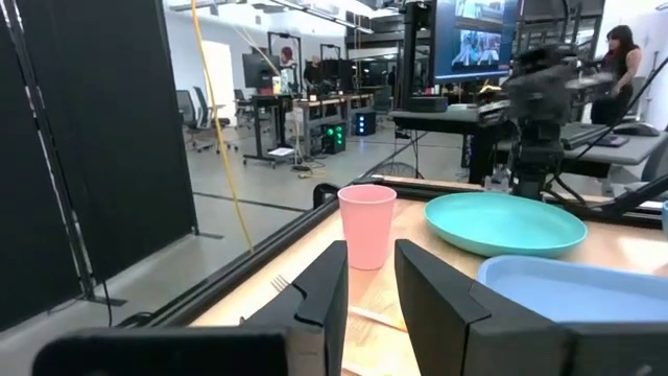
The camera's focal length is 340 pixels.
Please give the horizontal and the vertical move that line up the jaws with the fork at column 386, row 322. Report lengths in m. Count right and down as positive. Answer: (+0.045, +0.211)
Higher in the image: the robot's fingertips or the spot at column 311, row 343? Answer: the robot's fingertips
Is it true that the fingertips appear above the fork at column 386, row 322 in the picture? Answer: yes
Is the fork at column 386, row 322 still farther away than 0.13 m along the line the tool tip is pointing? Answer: yes
